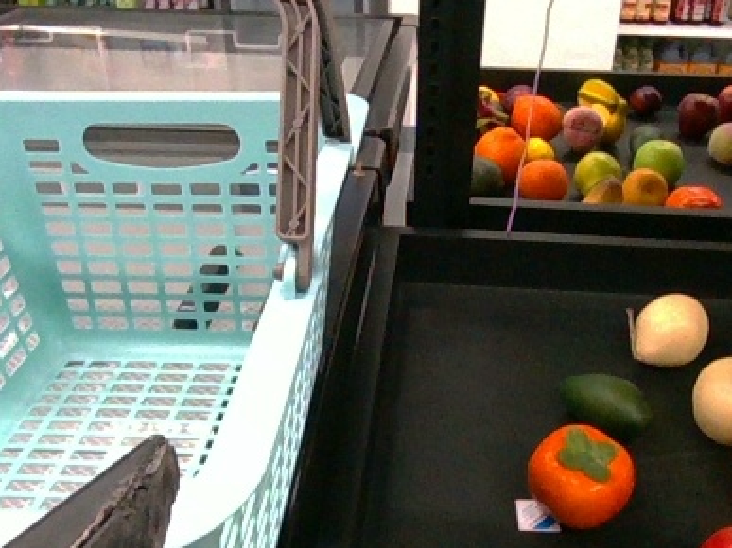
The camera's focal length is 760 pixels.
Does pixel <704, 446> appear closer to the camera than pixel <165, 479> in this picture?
No.
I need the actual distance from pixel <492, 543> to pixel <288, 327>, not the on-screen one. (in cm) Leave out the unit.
40.9
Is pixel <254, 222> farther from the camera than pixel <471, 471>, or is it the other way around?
pixel <471, 471>
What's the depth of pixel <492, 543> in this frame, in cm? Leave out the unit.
59.5
